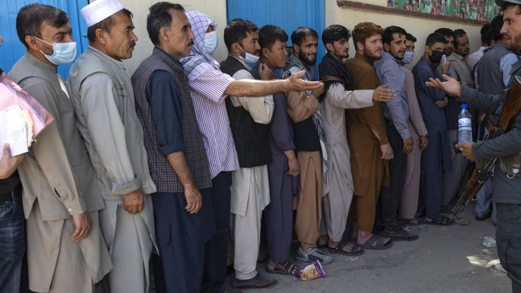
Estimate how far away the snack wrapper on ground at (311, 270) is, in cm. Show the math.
Edges: (294, 275), (322, 265)
Actual span ~ 23.9 cm
Span in the image = sqrt((322 - 294)**2 + (275 - 265)**2) = 30 px
Focal length ~ 470 px
Depth = focal length * actual span / span in the image = 470 * 23.9 / 30 = 374.4 cm
